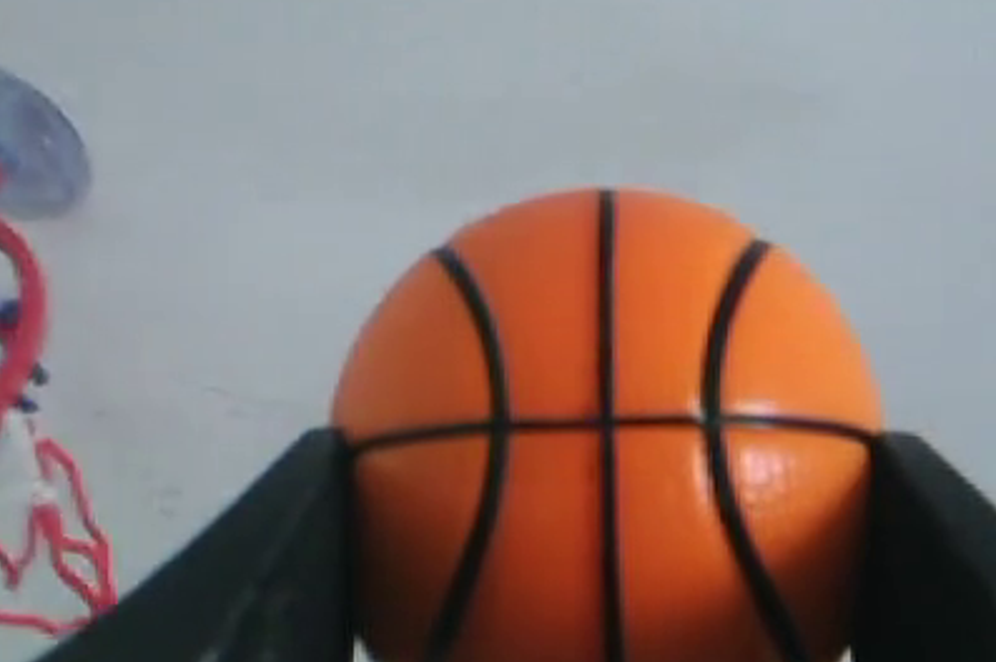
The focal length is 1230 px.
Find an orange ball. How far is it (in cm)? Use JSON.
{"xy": [610, 412], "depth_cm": 10.3}
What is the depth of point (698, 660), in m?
0.10
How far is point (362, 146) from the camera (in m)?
0.28
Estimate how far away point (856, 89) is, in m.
0.24
